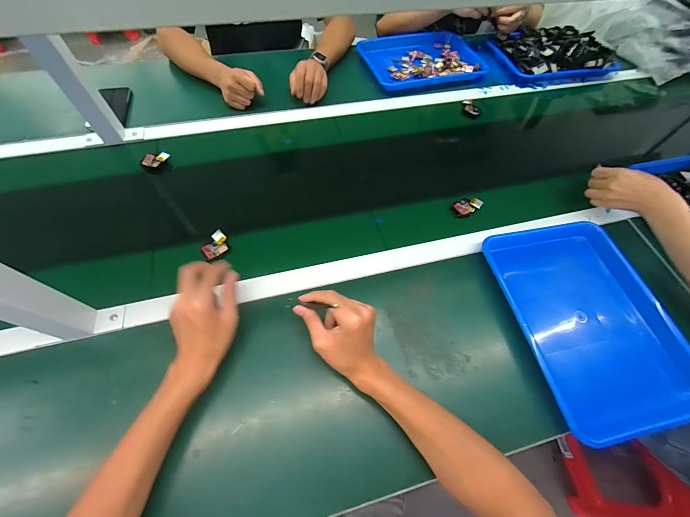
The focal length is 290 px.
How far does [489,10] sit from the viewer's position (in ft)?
2.676

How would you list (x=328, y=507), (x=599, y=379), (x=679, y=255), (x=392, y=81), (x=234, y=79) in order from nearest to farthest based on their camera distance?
(x=328, y=507) → (x=599, y=379) → (x=679, y=255) → (x=234, y=79) → (x=392, y=81)

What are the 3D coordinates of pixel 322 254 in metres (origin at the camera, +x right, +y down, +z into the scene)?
(-0.041, -0.008, 0.527)

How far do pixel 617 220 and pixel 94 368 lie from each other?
3.152ft

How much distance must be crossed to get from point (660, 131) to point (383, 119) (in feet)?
4.090

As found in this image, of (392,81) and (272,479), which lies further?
(392,81)

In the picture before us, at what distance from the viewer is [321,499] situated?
0.374 metres

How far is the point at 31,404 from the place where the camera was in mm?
407

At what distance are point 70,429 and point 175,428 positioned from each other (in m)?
0.187

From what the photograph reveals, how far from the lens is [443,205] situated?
23.63 inches

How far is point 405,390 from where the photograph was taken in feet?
1.222

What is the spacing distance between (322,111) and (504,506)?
78.6cm

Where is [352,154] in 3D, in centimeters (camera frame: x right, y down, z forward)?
(1.8, -24.3, 68.0)

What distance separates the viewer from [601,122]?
104.9 centimetres

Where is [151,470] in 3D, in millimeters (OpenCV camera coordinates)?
(-223, 244, 335)

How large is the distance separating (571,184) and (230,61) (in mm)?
929

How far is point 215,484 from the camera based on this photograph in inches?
15.03

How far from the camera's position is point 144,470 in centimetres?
32.7

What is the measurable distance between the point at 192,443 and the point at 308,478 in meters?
0.162

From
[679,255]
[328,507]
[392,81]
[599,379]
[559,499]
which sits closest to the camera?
[328,507]

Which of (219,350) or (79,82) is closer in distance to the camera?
(219,350)

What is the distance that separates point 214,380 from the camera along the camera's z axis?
0.433m
